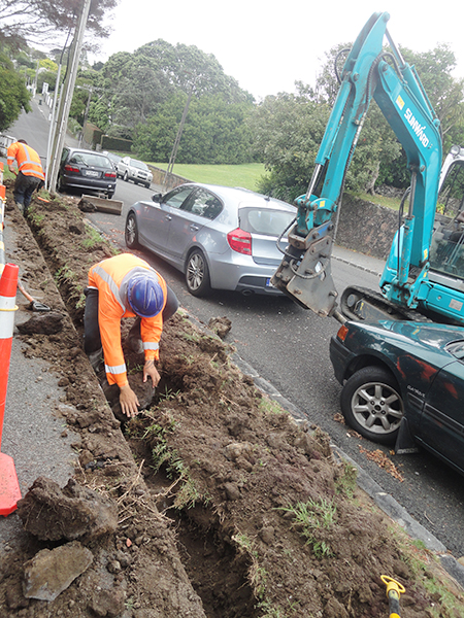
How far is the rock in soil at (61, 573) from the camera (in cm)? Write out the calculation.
Endpoints: (24, 595), (81, 544)
Actual size ~ 33.5 cm
Size in pixels = sqrt((81 - 24)**2 + (595 - 544)**2) = 76 px
Focal length ~ 470 px
Depth = focal length * actual size / size in pixels = 470 * 33.5 / 76 = 207.2 cm
